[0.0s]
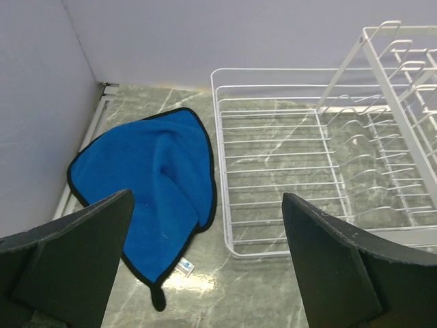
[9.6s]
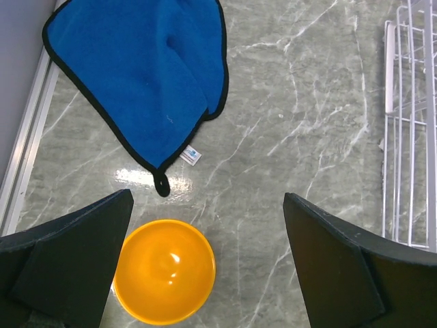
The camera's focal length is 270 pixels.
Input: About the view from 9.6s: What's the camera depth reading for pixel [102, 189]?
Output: 350 mm
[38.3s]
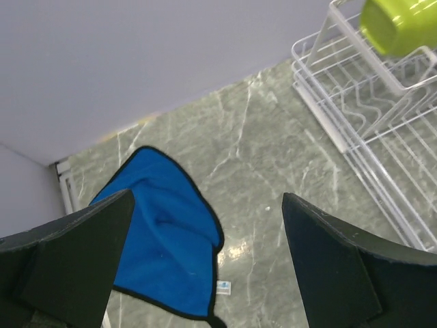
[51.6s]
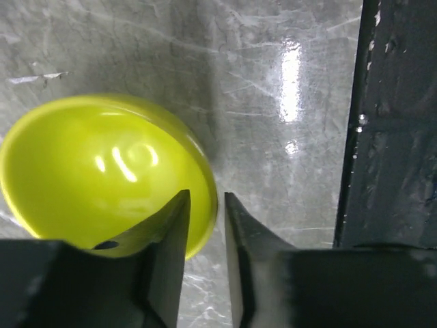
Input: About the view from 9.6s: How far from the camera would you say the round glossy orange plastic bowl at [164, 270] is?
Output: 328 mm
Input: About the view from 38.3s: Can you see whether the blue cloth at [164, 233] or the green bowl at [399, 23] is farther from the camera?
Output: the blue cloth
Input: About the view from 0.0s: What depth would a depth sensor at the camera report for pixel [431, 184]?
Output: 261 mm
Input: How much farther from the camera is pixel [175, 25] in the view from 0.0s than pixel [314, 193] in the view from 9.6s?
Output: 66 mm
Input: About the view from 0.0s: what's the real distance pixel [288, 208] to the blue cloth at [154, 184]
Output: 320 mm
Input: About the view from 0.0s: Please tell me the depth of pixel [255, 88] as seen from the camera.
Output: 568 mm
